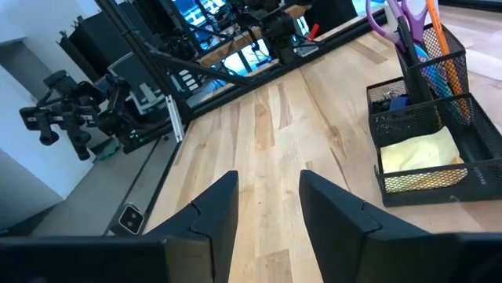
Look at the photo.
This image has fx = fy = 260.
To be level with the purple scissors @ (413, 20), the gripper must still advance ten inches.
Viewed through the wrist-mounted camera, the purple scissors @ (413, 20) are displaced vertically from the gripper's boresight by three inches up.
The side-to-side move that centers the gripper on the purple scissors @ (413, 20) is eight inches to the right.
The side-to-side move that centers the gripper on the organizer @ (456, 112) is nine inches to the right.
